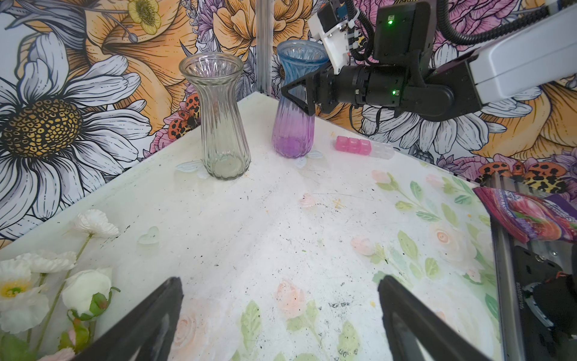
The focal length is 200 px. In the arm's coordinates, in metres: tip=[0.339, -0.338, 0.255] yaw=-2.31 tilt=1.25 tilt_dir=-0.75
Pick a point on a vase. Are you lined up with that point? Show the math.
Vase: pixel (209, 66)
Spot straight below the gripper: (270, 354)
Offset right in the picture ≈ -0.113 m
Offset up in the picture ≈ 0.321 m
Picture right, in the arm's axes = (cos(yaw), sin(yaw)) = (cos(-2.31), sin(-2.31)) = (-0.674, -0.739)
Picture up, in the arm's axes = (-sin(yaw), cos(yaw)) = (0.739, -0.674)
Move = offset right × picture right + offset up × picture up = -0.113 × (-0.674, -0.739) + 0.321 × (0.739, -0.674) = (0.313, -0.133) m
Goal = tip + move = (0.339, -0.338) + (0.313, -0.133) = (0.652, -0.471) m
Length of the move = √(0.313² + (-0.133)²) = 0.340 m
Lined up (within 0.02 m)? 0.340 ≥ 0.02, so no
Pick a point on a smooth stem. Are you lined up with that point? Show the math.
Smooth stem: pixel (43, 332)
Spot straight below the gripper: (270, 354)
Offset right in the picture ≈ -0.301 m
Offset up in the picture ≈ 0.021 m
Picture right, in the arm's axes = (cos(yaw), sin(yaw)) = (cos(-2.31), sin(-2.31)) = (-0.674, -0.739)
Picture up, in the arm's axes = (-sin(yaw), cos(yaw)) = (0.739, -0.674)
Move = offset right × picture right + offset up × picture up = -0.301 × (-0.674, -0.739) + 0.021 × (0.739, -0.674) = (0.218, 0.208) m
Goal = tip + move = (0.339, -0.338) + (0.218, 0.208) = (0.557, -0.130) m
Length of the move = √(0.218² + 0.208²) = 0.301 m
Lined up (within 0.02 m)? 0.301 ≥ 0.02, so no
